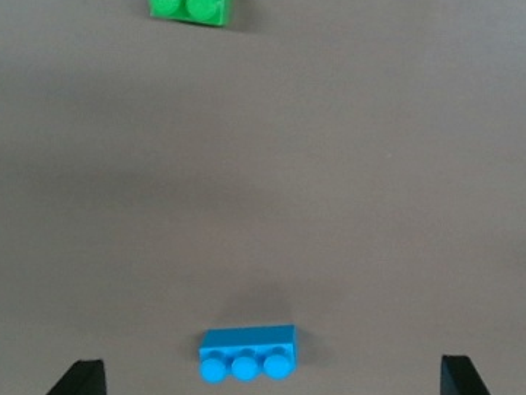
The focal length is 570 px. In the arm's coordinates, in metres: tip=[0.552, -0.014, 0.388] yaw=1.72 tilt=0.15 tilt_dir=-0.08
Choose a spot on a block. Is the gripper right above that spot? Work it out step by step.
Block: at (244, 352)
Spot straight below the gripper: (314, 123)
Offset right in the picture ~ -0.074 m
Offset up in the picture ~ -0.221 m
Picture right, in the arm's axes = (cos(yaw), sin(yaw)) = (cos(1.72), sin(1.72)) = (-0.149, 0.989)
Picture up, in the arm's axes = (-sin(yaw), cos(yaw)) = (-0.989, -0.149)
Move = offset right * picture right + offset up * picture up = -0.074 * (-0.149, 0.989) + (-0.221) * (-0.989, -0.149) = (0.230, -0.040) m
Target = tip + move = (0.552, -0.014) + (0.230, -0.040) = (0.782, -0.054) m
Length of the move = sqrt(0.230**2 + (-0.040)**2) = 0.233 m
Lined up (within 0.02 m)? 0.233 >= 0.02, so no
